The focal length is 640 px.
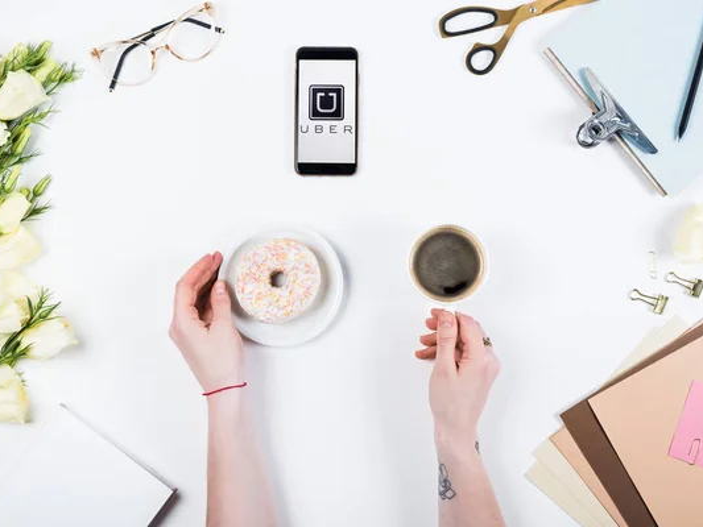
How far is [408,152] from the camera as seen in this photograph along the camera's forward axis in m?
0.94

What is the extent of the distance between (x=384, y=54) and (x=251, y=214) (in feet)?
1.00

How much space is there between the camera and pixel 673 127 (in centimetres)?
91

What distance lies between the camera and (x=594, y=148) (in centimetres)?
93

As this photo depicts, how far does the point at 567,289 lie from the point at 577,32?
367 millimetres

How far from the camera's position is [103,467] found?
0.92m

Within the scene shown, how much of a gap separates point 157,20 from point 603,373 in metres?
0.83

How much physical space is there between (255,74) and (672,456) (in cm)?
80

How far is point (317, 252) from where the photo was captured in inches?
35.9

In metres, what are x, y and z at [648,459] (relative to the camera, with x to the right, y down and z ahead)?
(0.41, 0.27, 0.89)

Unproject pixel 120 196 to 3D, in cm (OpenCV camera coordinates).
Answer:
(-35, -10, 96)

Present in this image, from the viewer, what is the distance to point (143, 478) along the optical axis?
0.92 meters

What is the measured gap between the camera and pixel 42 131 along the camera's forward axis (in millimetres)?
960

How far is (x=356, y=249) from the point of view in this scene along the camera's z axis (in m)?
0.94

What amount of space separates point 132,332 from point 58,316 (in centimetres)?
11

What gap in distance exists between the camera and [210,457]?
90 centimetres

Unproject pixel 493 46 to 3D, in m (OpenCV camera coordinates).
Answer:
(0.21, -0.31, 0.93)

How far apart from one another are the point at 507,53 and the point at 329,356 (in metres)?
0.51
